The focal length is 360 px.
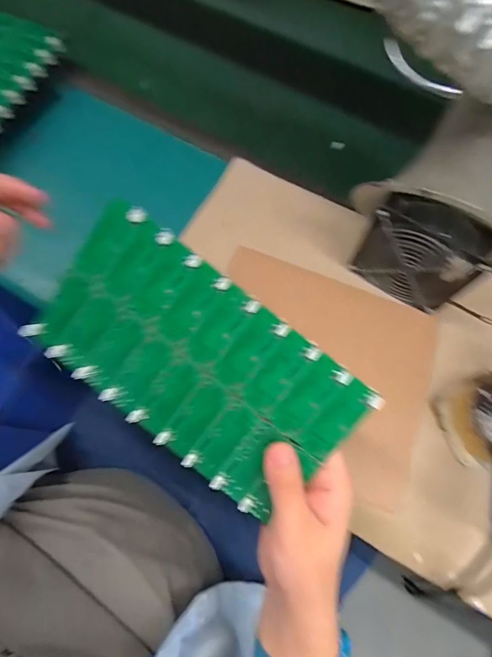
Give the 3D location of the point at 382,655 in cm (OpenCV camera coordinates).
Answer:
(38.7, 92.5, 101.8)

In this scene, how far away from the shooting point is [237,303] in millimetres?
271

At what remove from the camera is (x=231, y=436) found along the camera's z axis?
0.284 m

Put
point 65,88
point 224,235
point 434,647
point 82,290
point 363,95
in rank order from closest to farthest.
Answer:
1. point 82,290
2. point 224,235
3. point 65,88
4. point 363,95
5. point 434,647

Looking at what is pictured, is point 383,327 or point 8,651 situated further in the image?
point 383,327

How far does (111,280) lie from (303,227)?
311 mm

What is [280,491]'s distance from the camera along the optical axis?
10.33 inches

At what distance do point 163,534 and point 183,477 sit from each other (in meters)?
0.111

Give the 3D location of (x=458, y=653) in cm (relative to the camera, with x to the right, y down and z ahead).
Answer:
(56.6, 86.6, 95.4)

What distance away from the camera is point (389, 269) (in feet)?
1.305

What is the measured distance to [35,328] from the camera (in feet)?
0.997

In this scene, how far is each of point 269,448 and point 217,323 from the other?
0.332 feet

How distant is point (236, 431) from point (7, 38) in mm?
686

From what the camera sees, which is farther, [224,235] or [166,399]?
[224,235]

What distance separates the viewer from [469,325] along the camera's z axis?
1.355 ft

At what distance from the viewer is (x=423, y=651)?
991mm

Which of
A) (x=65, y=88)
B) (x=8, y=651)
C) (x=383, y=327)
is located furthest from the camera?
(x=65, y=88)

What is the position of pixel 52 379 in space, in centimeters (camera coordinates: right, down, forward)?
(-46.6, 12.5, 88.5)

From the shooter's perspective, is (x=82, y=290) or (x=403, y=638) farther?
(x=403, y=638)

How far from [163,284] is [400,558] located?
13.51 inches

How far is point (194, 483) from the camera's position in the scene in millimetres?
492

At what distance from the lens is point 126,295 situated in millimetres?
286

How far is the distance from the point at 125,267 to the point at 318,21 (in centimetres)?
90.0
